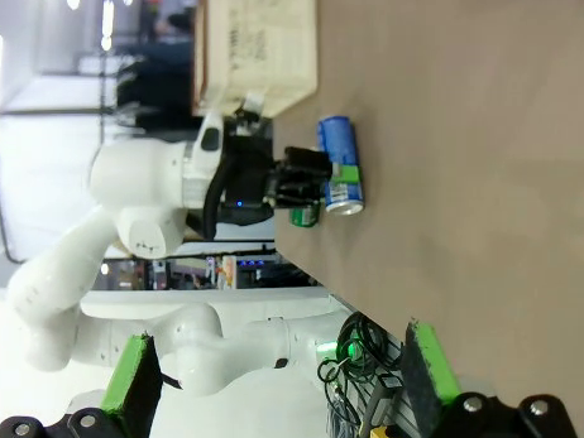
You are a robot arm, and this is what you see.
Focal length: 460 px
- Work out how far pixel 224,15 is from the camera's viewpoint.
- 28 in
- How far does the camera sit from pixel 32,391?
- 63 in
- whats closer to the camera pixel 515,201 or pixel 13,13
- Pixel 515,201
